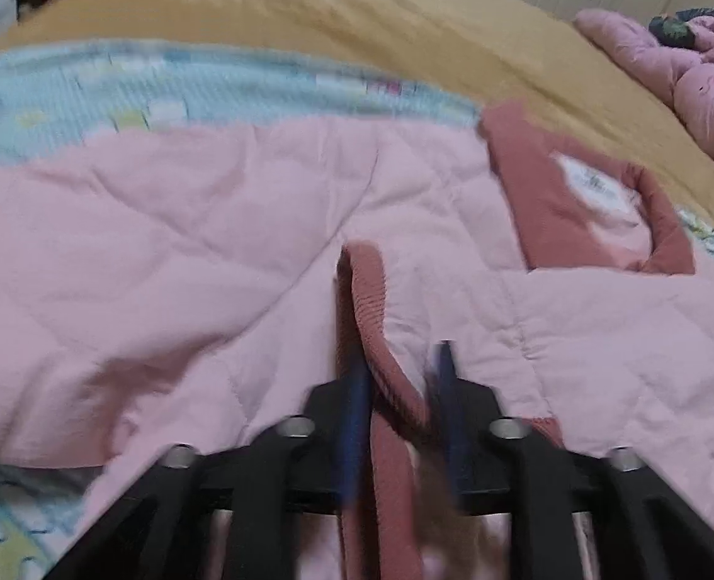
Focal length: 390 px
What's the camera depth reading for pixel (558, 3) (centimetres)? 166.0cm
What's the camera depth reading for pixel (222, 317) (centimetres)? 13.6cm
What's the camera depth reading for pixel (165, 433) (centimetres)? 11.2cm
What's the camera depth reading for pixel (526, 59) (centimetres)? 53.2cm
